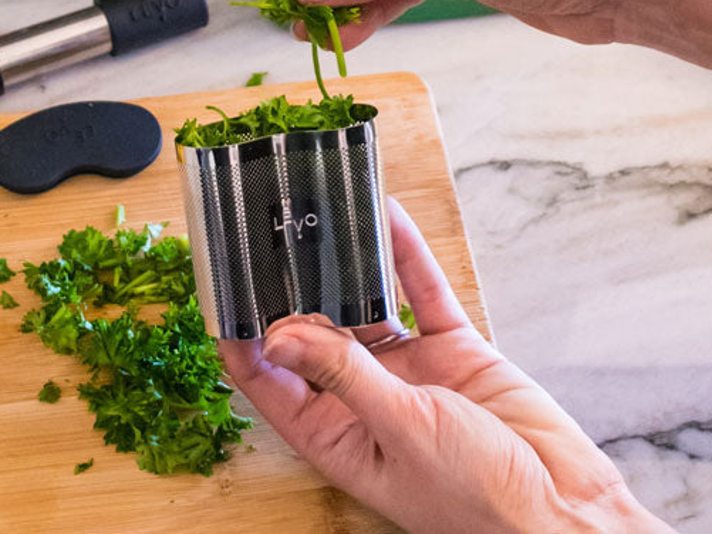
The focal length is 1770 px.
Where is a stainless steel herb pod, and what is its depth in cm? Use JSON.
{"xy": [290, 230], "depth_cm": 62.7}
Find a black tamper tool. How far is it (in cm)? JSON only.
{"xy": [46, 46], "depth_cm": 79.3}
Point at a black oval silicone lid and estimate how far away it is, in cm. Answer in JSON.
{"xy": [73, 145], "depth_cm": 75.0}
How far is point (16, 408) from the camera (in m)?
0.69
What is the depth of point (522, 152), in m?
0.80
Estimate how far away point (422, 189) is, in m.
0.76
